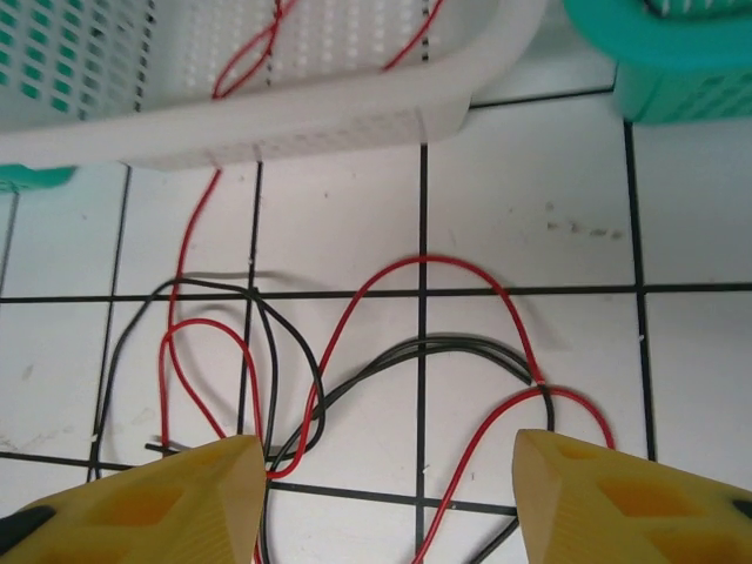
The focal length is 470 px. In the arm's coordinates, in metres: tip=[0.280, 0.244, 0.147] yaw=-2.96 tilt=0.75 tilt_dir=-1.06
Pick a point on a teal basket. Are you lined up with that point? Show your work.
Teal basket: at (683, 67)
Spot straight below the gripper: (468, 422)
Error right in the picture ≈ 0.074 m
Error up in the picture ≈ 0.095 m
Picture right, in the arm's axes = (cos(yaw), sin(yaw)) = (cos(-2.96), sin(-2.96)) = (-0.984, -0.181)
Picture up, in the arm's axes = (-sin(yaw), cos(yaw)) = (0.181, -0.984)
Move = error right * picture right + error up * picture up = 0.074 * (-0.984, -0.181) + 0.095 * (0.181, -0.984) = (-0.056, -0.107) m
New position = tip + move = (0.280, 0.244) + (-0.056, -0.107) = (0.224, 0.137) m
Length of the move = sqrt((-0.056)^2 + (-0.107)^2) = 0.121 m
Lined up (within 0.02 m)? 0.121 >= 0.02, so no
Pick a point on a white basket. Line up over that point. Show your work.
White basket: at (108, 79)
Spot straight below the gripper: (468, 422)
Error right in the picture ≈ -0.194 m
Error up in the picture ≈ 0.199 m
Picture right, in the arm's axes = (cos(yaw), sin(yaw)) = (cos(-2.96), sin(-2.96)) = (-0.984, -0.181)
Picture up, in the arm's axes = (-sin(yaw), cos(yaw)) = (0.181, -0.984)
Move = error right * picture right + error up * picture up = -0.194 * (-0.984, -0.181) + 0.199 * (0.181, -0.984) = (0.227, -0.161) m
New position = tip + move = (0.280, 0.244) + (0.227, -0.161) = (0.507, 0.083) m
Length of the move = sqrt(0.227^2 + (-0.161)^2) = 0.278 m
Lined up before moving (within 0.02 m)? 0.278 >= 0.02, so no
